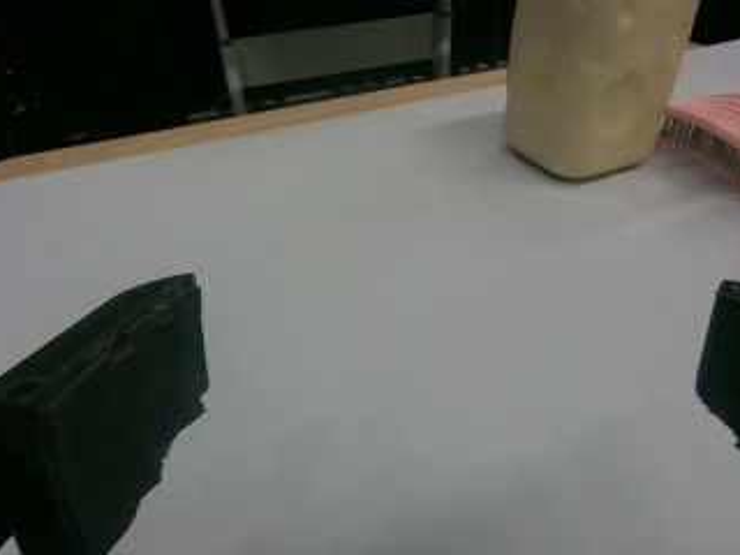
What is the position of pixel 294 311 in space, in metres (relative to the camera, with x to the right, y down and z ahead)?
(-0.034, 0.016, 0.236)

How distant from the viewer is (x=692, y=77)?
46.4 centimetres

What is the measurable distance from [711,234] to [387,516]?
0.771ft

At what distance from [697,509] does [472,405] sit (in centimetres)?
7.9

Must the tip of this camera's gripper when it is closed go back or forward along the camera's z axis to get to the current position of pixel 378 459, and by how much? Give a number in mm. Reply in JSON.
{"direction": "forward", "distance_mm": 62}

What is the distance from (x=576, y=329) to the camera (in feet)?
0.708

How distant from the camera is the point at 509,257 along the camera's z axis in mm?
258

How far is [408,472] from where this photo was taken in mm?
169

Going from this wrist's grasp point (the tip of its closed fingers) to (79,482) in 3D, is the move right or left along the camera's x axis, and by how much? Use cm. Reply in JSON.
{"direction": "left", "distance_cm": 5.2}

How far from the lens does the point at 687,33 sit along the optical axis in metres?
0.275

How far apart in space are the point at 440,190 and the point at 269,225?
4.24 inches

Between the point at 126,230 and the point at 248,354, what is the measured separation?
0.136 m

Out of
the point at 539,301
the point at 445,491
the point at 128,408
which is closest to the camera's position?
the point at 128,408

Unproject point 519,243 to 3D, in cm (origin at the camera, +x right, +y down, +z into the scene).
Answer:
(8.1, -1.8, 26.7)

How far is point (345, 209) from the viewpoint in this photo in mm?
305

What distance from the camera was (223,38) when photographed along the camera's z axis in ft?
4.944

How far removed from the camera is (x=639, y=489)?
158mm

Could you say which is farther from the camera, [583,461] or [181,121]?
[181,121]

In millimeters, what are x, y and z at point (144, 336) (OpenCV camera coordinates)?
(-32, 9, 75)

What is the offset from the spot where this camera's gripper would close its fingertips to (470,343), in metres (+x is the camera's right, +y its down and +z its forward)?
(0.026, 0.021, 0.101)

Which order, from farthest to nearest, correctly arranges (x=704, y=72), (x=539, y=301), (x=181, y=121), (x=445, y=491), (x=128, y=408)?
(x=181, y=121), (x=704, y=72), (x=539, y=301), (x=445, y=491), (x=128, y=408)

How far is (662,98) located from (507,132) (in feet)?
0.319

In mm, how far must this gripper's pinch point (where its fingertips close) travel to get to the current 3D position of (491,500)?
83

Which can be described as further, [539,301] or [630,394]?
[539,301]

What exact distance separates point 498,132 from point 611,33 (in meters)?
0.131

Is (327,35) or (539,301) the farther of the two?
(327,35)

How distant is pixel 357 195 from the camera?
1.043 feet
